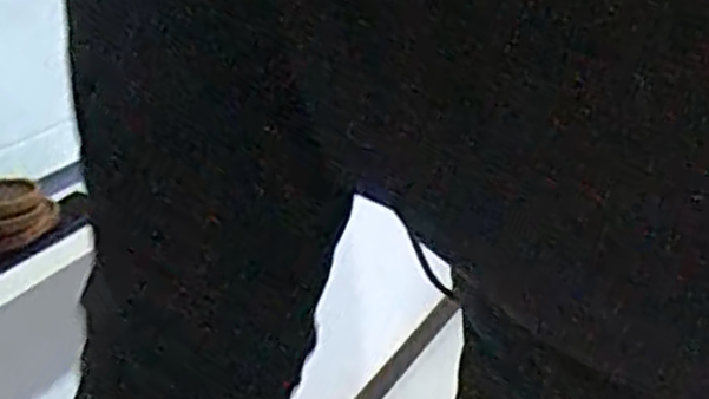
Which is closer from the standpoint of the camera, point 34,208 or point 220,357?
point 220,357

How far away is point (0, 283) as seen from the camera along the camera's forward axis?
991mm

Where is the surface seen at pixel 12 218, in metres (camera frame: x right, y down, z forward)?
(-0.396, 0.023, 1.006)

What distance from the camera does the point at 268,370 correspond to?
43.8 centimetres

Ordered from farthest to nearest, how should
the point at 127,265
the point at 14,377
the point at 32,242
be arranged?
the point at 14,377 → the point at 32,242 → the point at 127,265

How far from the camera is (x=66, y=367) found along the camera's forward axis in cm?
125.8

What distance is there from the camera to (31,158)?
3.591ft

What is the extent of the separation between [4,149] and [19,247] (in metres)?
0.134

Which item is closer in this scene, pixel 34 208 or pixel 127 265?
pixel 127 265

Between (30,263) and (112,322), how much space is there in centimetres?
65.9

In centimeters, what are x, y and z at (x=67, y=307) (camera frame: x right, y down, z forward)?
(-39.9, 15.1, 120.2)

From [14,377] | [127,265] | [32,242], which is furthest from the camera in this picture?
[14,377]

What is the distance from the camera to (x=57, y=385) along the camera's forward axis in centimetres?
124.3

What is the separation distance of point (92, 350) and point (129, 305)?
0.116 feet

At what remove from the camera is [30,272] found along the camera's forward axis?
1.024 meters

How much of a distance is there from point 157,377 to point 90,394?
0.113 feet

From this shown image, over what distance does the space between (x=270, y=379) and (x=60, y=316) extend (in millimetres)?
857

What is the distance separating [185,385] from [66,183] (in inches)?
30.65

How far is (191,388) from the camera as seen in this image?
426 mm

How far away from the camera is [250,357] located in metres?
0.432

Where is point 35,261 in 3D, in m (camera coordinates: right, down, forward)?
(-0.375, 0.073, 1.020)

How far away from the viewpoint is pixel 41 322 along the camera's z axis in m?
1.169

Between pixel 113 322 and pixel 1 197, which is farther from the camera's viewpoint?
pixel 1 197
